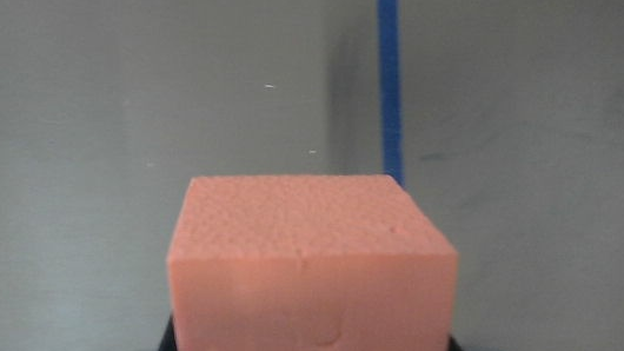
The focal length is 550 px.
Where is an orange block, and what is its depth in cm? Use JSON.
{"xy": [313, 282], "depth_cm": 10.9}
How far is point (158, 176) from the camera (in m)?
0.277
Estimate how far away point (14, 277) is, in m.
0.284
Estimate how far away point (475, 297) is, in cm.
28.3
